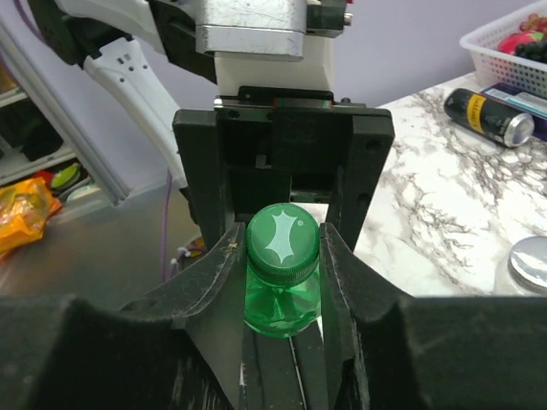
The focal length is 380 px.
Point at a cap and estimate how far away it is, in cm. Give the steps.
Position in the image: (282, 232)
Opposite edges: (282, 203), (282, 285)
Span in the image = 285 - 203 = 82 px
Actual span: about 3.0 cm
Depth = focal length * actual span / span in the image = 380 * 3.0 / 82 = 13.9 cm
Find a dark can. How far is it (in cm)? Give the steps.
Position in the image: (484, 115)
Opposite edges: (447, 99), (530, 136)
Span in the image = sqrt((530 - 447)^2 + (136 - 99)^2) = 91 px
Actual span: about 14.9 cm
Depth = focal length * actual span / span in the image = 380 * 14.9 / 91 = 62.2 cm
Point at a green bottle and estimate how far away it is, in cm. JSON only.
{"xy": [282, 300], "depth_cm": 15.0}
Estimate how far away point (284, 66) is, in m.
0.181
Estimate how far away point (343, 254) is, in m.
0.107
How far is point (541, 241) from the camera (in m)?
0.309
